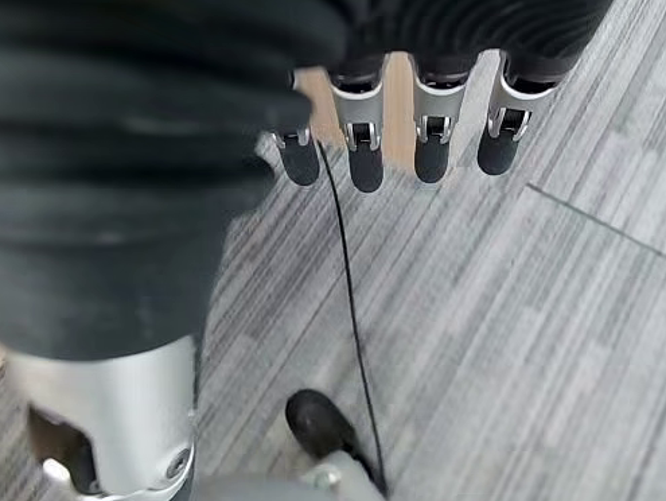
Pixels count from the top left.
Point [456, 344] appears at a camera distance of 59cm.
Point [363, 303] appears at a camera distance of 61cm.
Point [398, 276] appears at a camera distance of 62cm.
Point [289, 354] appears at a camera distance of 60cm.
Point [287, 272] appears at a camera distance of 63cm.
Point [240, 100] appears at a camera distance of 5cm.
